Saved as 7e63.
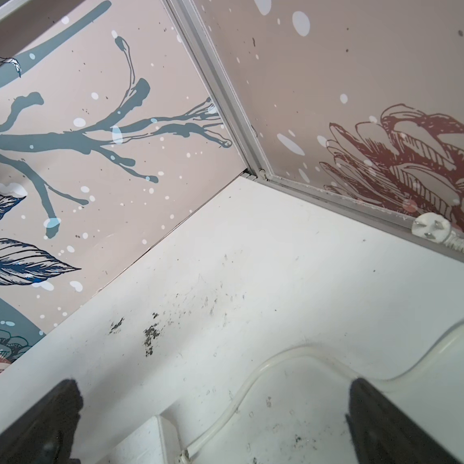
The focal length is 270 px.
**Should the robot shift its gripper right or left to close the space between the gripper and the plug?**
Right

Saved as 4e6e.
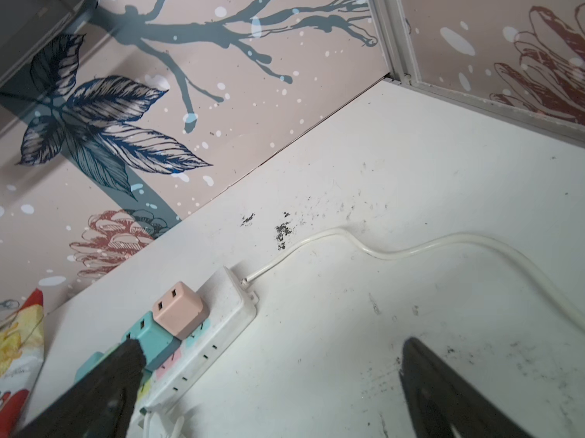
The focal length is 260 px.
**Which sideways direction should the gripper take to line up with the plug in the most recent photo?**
Left

